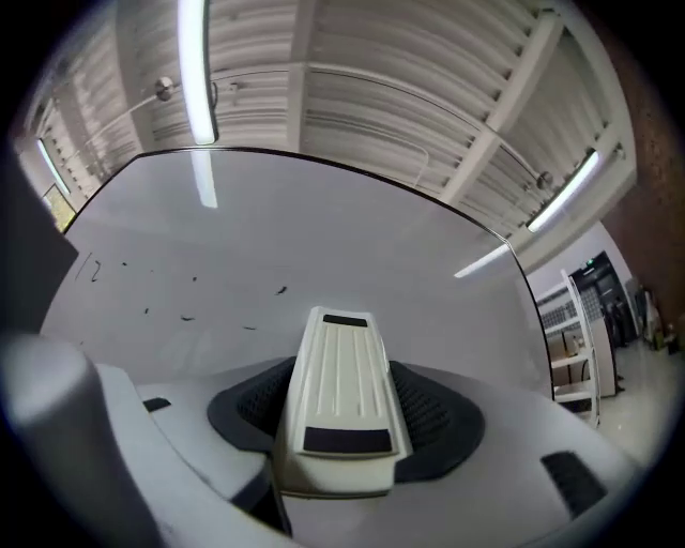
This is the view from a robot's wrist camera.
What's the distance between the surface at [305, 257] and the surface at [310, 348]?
Around 3.0in, point to point.

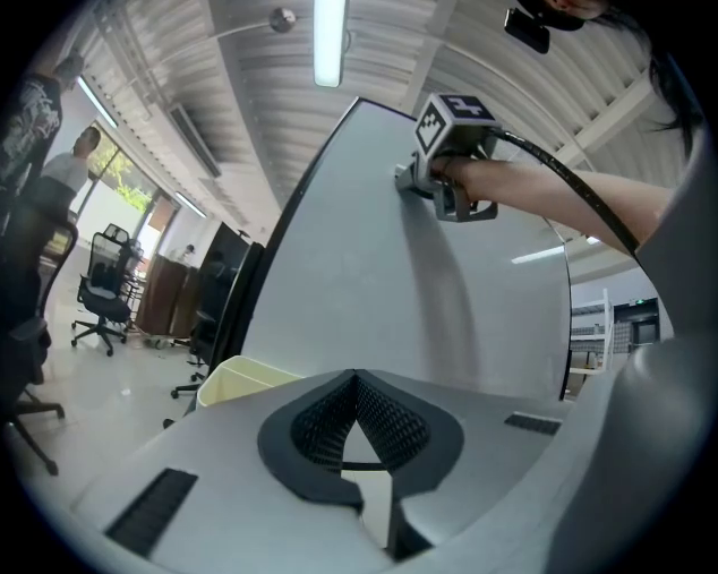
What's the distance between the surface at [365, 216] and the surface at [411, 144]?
Around 11.5in, point to point.

